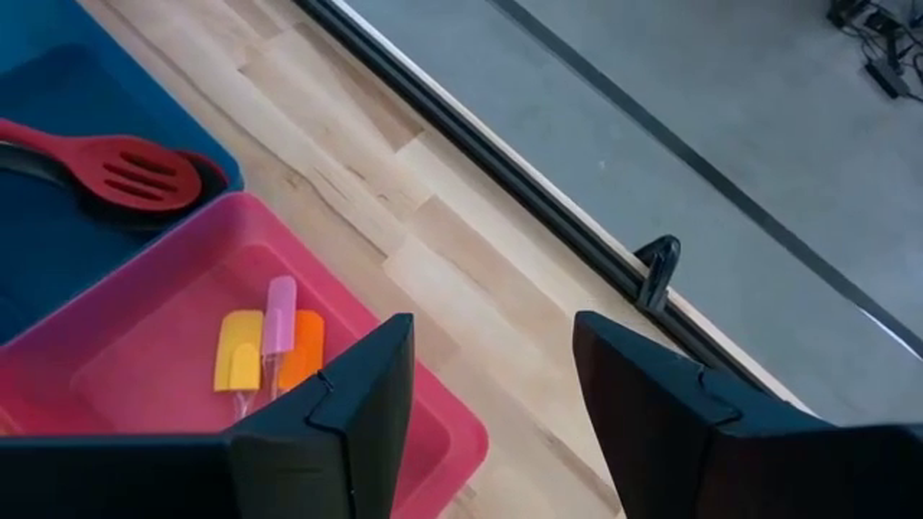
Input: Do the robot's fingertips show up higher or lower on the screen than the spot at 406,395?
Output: In the photo, the robot's fingertips appear higher than the spot at 406,395.
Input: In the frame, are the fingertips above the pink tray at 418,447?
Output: Yes.
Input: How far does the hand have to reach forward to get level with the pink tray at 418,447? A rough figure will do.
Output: 187 mm forward.
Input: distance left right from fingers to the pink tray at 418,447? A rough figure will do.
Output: For the pink tray at 418,447: 42 mm left.
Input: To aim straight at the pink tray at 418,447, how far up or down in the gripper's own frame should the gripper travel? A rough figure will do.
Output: 207 mm down.
